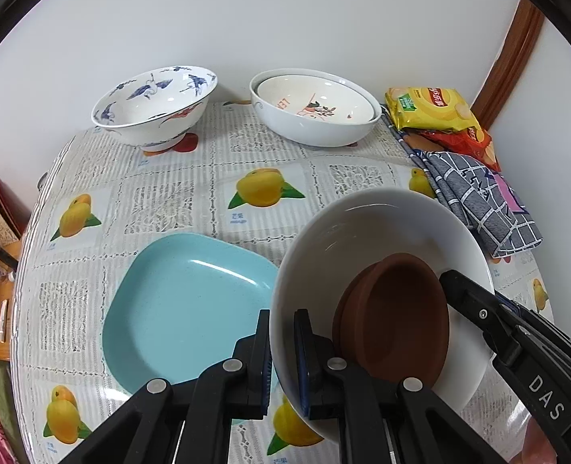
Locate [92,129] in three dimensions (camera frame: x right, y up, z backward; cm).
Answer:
(-35.3, 20.0, -32.3)

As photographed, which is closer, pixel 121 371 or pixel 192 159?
pixel 121 371

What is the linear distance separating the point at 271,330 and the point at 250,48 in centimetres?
42.9

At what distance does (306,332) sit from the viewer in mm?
87

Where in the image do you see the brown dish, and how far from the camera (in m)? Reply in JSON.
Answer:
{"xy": [399, 316], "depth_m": 0.113}

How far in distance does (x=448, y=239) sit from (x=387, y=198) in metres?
0.046

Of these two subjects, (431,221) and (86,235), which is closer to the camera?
(431,221)

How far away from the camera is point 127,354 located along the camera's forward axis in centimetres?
15.0

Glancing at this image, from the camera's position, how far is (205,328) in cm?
18.5

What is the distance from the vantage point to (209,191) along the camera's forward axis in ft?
0.887

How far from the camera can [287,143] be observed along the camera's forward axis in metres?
0.342

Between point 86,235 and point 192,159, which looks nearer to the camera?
point 86,235

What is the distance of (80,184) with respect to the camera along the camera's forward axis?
258 millimetres

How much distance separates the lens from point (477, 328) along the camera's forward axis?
0.326 feet

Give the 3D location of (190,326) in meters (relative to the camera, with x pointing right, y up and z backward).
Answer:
(-0.079, -0.077, -0.183)

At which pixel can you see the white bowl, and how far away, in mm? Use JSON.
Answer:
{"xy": [371, 224], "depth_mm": 122}

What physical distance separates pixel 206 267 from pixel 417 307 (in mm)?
168

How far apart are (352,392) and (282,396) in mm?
146

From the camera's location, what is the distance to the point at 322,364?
0.074 metres
